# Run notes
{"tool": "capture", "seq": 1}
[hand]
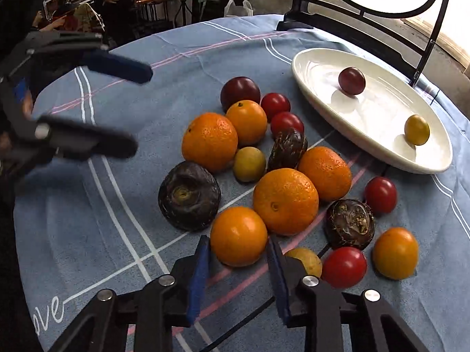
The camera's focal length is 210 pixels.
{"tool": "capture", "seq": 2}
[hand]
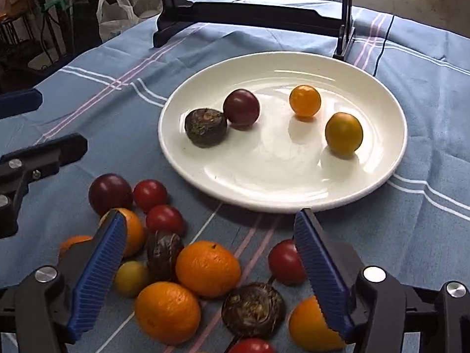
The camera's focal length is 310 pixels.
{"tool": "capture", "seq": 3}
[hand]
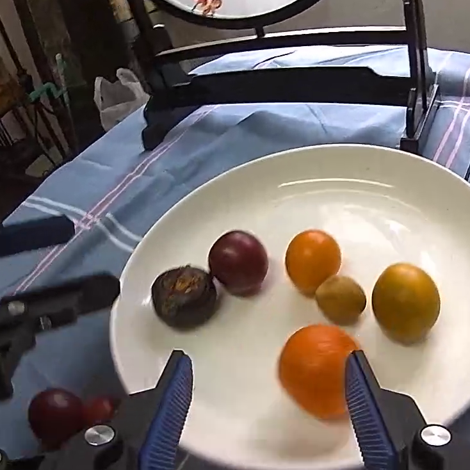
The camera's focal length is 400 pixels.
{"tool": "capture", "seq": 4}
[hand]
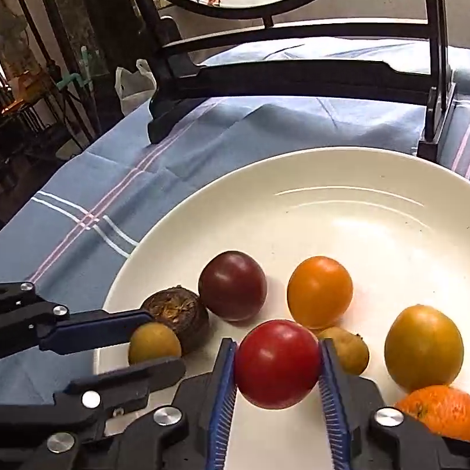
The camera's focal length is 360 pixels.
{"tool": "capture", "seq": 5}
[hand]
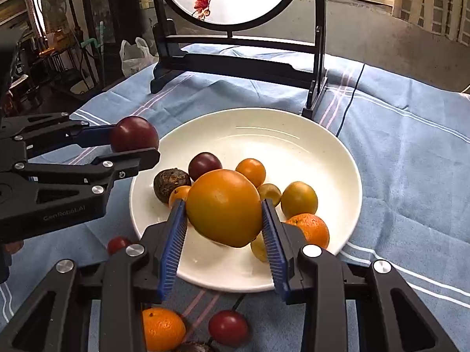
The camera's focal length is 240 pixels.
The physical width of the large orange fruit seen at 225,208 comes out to 1.4 in.
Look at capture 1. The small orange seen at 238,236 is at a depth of 4.4 in.
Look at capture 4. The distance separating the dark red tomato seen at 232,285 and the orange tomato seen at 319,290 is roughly 1.8 in.
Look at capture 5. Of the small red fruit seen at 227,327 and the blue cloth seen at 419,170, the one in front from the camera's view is the small red fruit.
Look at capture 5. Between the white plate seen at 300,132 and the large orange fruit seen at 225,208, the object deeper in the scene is the white plate.
